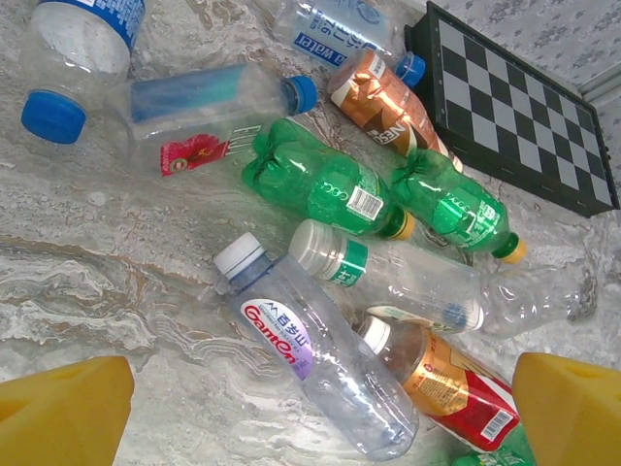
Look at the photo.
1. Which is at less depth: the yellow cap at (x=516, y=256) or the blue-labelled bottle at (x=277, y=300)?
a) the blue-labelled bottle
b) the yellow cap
a) the blue-labelled bottle
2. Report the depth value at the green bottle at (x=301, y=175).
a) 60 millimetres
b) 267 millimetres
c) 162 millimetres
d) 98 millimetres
b) 267 millimetres
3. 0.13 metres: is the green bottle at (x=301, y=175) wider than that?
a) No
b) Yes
a) No
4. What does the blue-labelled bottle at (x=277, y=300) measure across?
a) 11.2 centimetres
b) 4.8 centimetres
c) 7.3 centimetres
b) 4.8 centimetres
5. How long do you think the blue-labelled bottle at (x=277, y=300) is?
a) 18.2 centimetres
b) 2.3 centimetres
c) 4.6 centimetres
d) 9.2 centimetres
a) 18.2 centimetres
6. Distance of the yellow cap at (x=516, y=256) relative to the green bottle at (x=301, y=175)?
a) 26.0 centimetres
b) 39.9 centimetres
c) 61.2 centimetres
a) 26.0 centimetres
